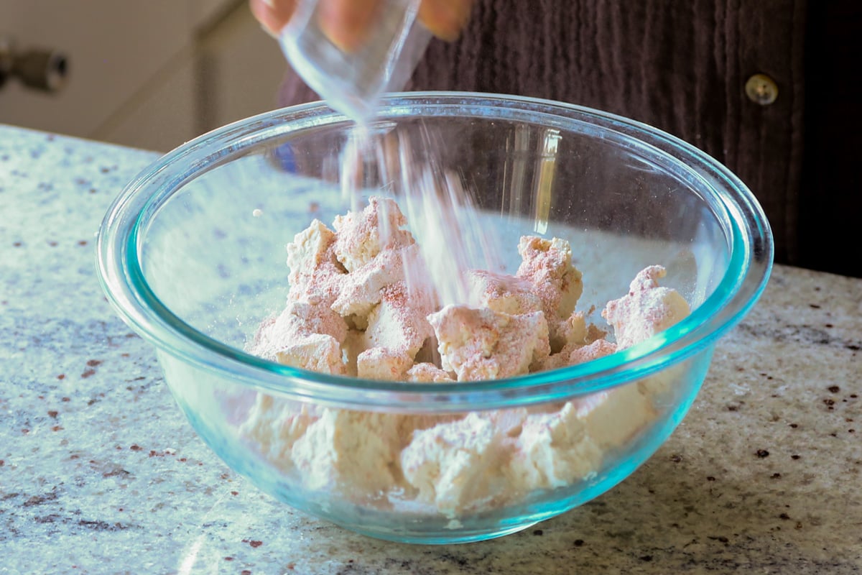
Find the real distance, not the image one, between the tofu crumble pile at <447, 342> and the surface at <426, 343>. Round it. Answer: 4 centimeters.
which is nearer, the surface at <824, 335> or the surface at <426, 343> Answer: The surface at <426, 343>.
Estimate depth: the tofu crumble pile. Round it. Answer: 60 centimeters.
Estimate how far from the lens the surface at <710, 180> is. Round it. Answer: 65 centimeters.
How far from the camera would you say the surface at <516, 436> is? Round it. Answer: 56 centimeters.
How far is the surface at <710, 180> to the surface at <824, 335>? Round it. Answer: 13 centimeters.
